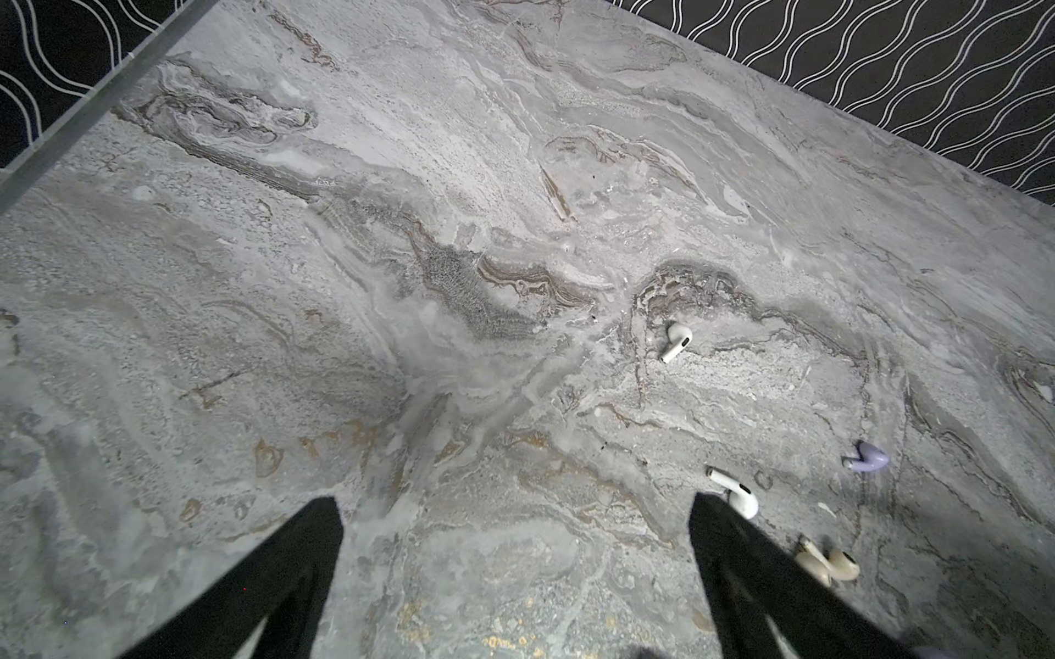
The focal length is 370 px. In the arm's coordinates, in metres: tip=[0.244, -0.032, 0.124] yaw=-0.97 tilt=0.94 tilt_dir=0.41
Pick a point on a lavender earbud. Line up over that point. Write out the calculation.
Lavender earbud: at (873, 461)
Going straight down, the gripper lands at: (462, 510)
Gap right in the image ~ 0.299 m
Gap up in the image ~ 0.024 m
Image right, in the arm's axes = (cos(yaw), sin(yaw)) = (cos(-0.97), sin(-0.97)) = (0.565, -0.825)
Image up, in the arm's axes = (-sin(yaw), cos(yaw)) = (0.825, 0.565)
Move = gap right * image right + gap up * image up = 0.299 * (0.565, -0.825) + 0.024 * (0.825, 0.565) = (0.189, -0.233) m
Target = tip + move = (0.244, -0.032) + (0.189, -0.233) = (0.433, -0.265) m
Distance to move = sqrt(0.189**2 + (-0.233)**2) = 0.300 m
Lined up before moving (within 0.02 m)? 0.300 >= 0.02, so no
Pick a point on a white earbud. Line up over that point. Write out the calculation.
White earbud: at (679, 335)
Going straight down, the gripper lands at: (462, 510)
Gap right in the image ~ 0.152 m
Gap up in the image ~ 0.104 m
Image right, in the arm's axes = (cos(yaw), sin(yaw)) = (cos(-0.97), sin(-0.97)) = (0.565, -0.825)
Image up, in the arm's axes = (-sin(yaw), cos(yaw)) = (0.825, 0.565)
Move = gap right * image right + gap up * image up = 0.152 * (0.565, -0.825) + 0.104 * (0.825, 0.565) = (0.172, -0.067) m
Target = tip + move = (0.244, -0.032) + (0.172, -0.067) = (0.416, -0.099) m
Distance to move = sqrt(0.172**2 + (-0.067)**2) = 0.185 m
Lined up before moving (within 0.02 m)? 0.185 >= 0.02, so no
